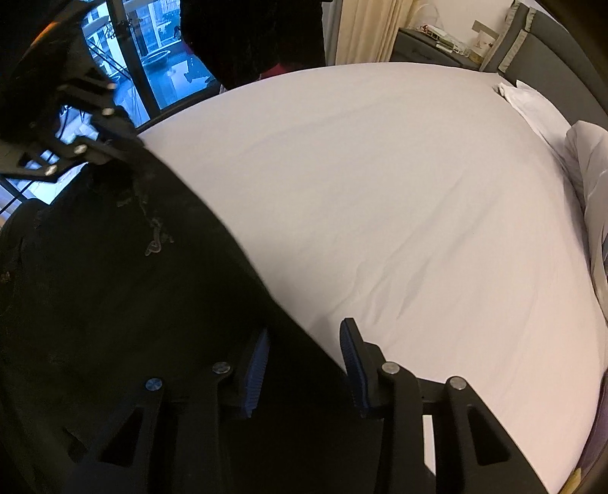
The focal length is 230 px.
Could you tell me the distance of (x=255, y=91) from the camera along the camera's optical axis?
0.278 meters

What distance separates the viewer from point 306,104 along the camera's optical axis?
268 mm

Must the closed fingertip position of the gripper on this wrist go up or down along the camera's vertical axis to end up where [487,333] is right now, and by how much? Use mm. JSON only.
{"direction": "down", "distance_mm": 37}

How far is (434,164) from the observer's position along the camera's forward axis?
0.810 ft

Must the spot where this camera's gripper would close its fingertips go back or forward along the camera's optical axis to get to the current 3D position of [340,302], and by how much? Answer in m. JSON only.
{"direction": "forward", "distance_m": 0.051}

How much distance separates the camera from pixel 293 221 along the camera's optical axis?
0.660ft

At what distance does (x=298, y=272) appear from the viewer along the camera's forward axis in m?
0.186

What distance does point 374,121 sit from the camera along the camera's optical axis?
265 mm

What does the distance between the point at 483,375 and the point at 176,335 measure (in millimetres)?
287

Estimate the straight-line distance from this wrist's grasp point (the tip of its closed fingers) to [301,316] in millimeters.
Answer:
45

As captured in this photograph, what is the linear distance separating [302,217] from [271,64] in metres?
0.870

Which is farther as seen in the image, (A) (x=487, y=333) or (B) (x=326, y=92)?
(B) (x=326, y=92)

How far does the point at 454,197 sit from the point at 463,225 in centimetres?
3.9

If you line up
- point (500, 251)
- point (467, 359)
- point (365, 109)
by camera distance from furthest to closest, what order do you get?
point (365, 109) > point (500, 251) > point (467, 359)

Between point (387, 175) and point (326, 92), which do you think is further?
point (326, 92)

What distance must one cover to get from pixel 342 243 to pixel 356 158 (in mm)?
108

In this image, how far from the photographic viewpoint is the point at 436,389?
0.067 m

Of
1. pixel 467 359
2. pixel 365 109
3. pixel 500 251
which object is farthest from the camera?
pixel 365 109

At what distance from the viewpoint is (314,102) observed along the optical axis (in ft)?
0.892

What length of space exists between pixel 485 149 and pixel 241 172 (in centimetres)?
40.3

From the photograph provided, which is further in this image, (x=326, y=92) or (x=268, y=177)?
(x=326, y=92)

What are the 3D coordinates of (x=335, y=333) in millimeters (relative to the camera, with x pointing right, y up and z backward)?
(24, -54, -172)

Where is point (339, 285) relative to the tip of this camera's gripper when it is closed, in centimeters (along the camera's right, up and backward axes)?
(2.7, 1.8, -5.6)

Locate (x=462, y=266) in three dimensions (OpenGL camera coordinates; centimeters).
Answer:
(16.1, -0.5, -19.9)

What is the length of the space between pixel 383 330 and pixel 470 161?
0.960 ft

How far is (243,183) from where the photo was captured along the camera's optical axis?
0.695ft

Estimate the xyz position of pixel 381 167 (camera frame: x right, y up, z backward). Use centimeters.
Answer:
(8.5, 10.5, -23.3)
